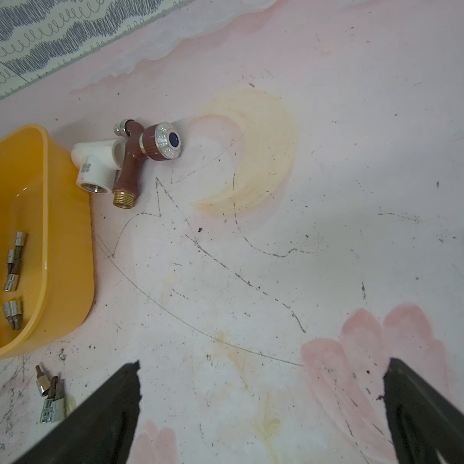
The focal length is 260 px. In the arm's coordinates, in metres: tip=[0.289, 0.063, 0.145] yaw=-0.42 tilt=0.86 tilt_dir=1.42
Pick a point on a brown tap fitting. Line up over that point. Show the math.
Brown tap fitting: at (152, 142)
Spot straight below the gripper: (307, 350)
Offset right in the picture ~ -0.151 m
Offset up in the picture ~ 0.191 m
Picture right, in the arm's axes = (cos(yaw), sin(yaw)) = (cos(-0.42), sin(-0.42)) = (0.913, -0.408)
Picture up, in the arm's axes = (-sin(yaw), cos(yaw)) = (0.408, 0.913)
Move = offset right * picture right + offset up * picture up = -0.151 * (0.913, -0.408) + 0.191 * (0.408, 0.913) = (-0.060, 0.236) m
New position = tip + move = (0.289, 0.063) + (-0.060, 0.236) = (0.229, 0.299) m
Distance to move = sqrt((-0.060)**2 + 0.236**2) = 0.244 m
Lined up to begin with (within 0.02 m)? 0.244 >= 0.02, so no
